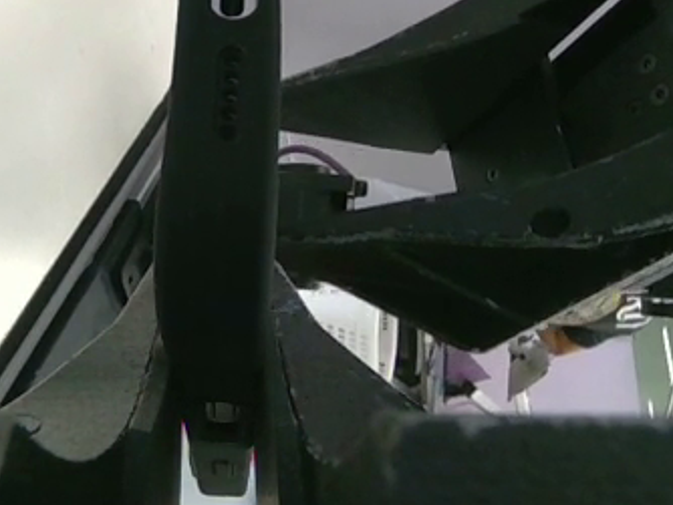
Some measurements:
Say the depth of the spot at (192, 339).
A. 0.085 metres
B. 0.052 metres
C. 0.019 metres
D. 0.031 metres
A.
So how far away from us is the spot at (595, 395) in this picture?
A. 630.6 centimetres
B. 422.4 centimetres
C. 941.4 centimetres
B.
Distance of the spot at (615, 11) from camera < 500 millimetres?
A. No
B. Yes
B.
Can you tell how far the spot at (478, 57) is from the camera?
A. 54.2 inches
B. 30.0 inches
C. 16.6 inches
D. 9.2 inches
D.
